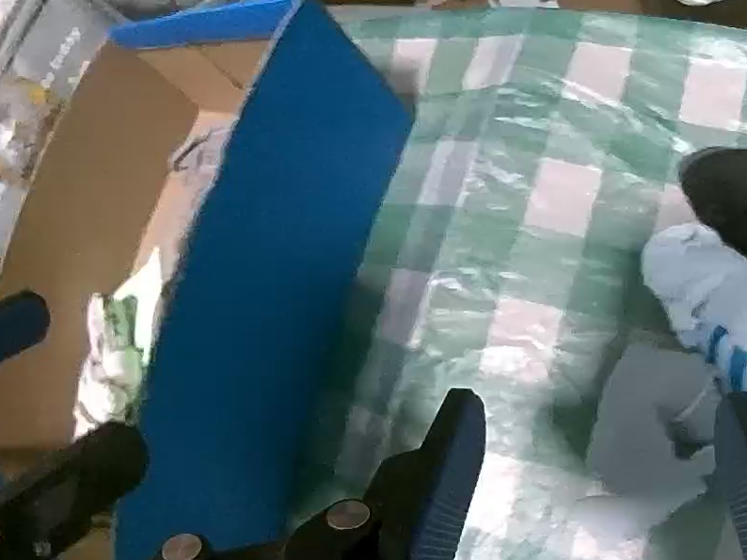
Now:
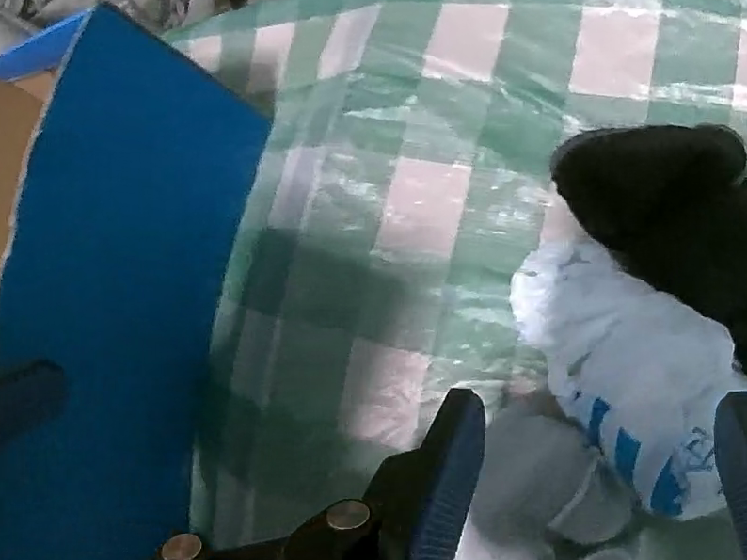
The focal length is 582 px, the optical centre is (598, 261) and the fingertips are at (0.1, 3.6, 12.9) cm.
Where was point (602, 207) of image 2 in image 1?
[717, 200]
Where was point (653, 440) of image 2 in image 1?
out of view
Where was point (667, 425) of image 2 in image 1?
out of view
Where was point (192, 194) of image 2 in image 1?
[353, 169]
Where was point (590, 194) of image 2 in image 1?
[709, 190]
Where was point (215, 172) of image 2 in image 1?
[371, 154]
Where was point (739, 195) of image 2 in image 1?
out of view
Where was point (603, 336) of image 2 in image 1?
[717, 287]
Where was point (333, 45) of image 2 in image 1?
[478, 63]
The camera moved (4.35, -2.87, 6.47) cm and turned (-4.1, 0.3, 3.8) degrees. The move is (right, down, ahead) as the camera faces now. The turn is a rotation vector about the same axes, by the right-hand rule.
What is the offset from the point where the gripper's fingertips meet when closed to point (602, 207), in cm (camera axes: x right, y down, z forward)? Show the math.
Match in image 1: (717, 200)
Lens distortion: small
With the camera's turn undone = (717, 200) rotated by (4.1, -0.3, -3.8) degrees = (709, 150)
Parallax in x = 709 - 602 = 107 px
Pixels from centre = 709 - 598 = 111 px
Depth = (focal length · move right - pixels from centre · move ahead) / parallax = (582 · 4.35 - 111 · 6.47) / 107 = (2531.7 - 718.17) / 107 = 1813.53 / 107 = 16.9 cm
Right of the camera = (x - centre x) · depth / focal length = (602 - 598) · 16.9 / 582 = 0.1 cm
Down from the camera = (y - centre y) · depth / focal length = (207 - 261) · 16.9 / 582 = -1.6 cm
Offset = (right, down, depth) - fingertips = (0.1, -1.6, 16.9) - (0.1, 3.6, 12.9) = (0.0, -5.2, 4.0) cm
Between the fingers? no
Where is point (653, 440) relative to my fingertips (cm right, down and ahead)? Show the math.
Match in image 1: out of view, so can't triangulate
Estimated depth ≈ 13.6 cm
Right of the camera = (x - centre x) · depth / focal length = (653 - 598) · 13.6 / 582 = 1.3 cm
Down from the camera = (y - centre y) · depth / focal length = (440 - 261) · 13.6 / 582 = 4.2 cm
Offset = (right, down, depth) - fingertips = (1.3, 4.2, 13.6) - (0.1, 3.6, 12.9) = (1.2, 0.6, 0.7) cm
Between the fingers? yes
